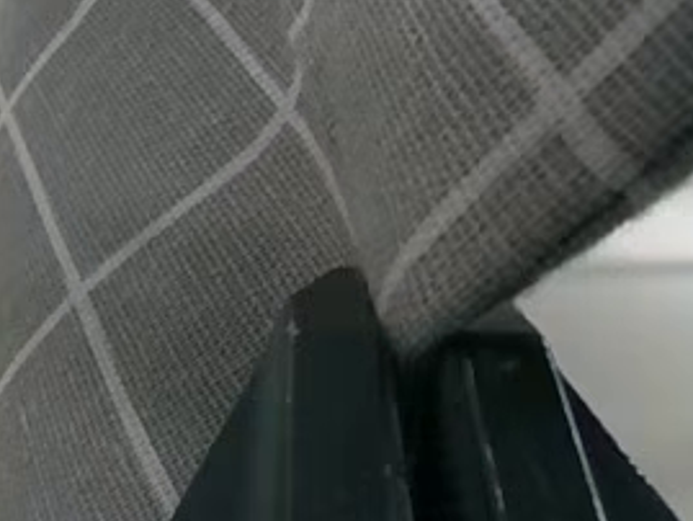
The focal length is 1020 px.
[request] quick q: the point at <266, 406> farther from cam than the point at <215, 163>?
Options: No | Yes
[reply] No
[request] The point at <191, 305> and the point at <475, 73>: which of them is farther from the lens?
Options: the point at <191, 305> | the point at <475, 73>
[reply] the point at <191, 305>
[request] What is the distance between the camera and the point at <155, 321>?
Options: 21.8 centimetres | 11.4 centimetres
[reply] 11.4 centimetres
